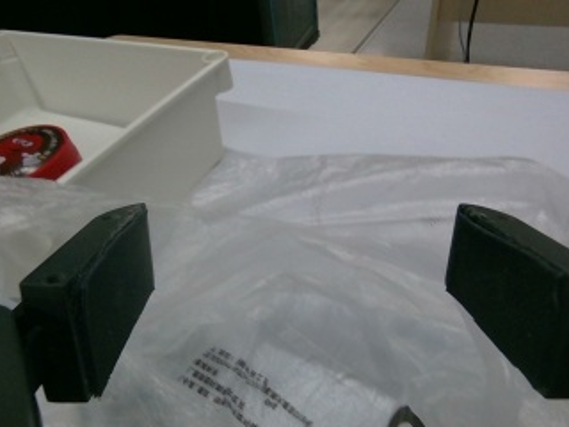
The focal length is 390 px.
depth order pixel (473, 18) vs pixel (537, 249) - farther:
Pixel (473, 18)
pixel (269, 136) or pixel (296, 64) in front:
Pixel (269, 136)
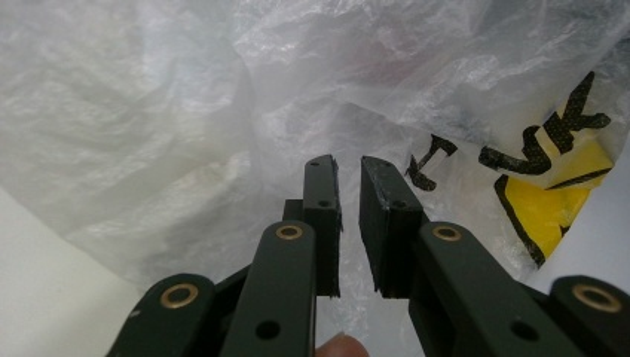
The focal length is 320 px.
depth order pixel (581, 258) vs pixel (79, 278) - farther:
Pixel (581, 258)
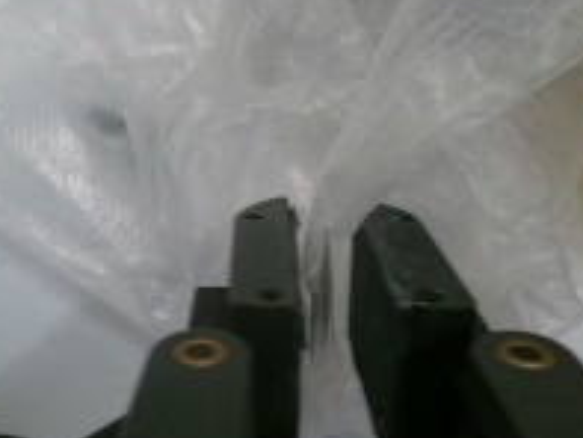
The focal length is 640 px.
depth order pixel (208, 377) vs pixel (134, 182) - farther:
Pixel (134, 182)
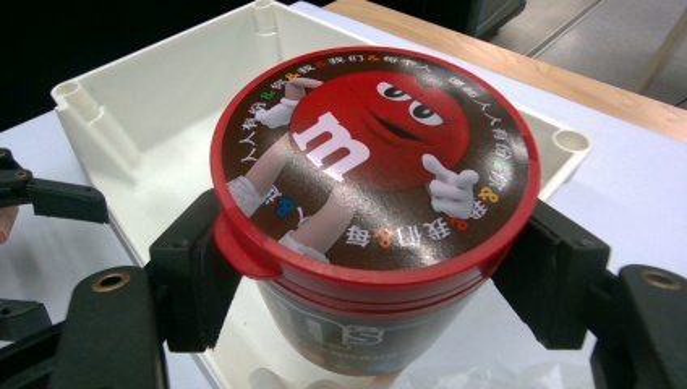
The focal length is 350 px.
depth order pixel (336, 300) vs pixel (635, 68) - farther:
Pixel (635, 68)
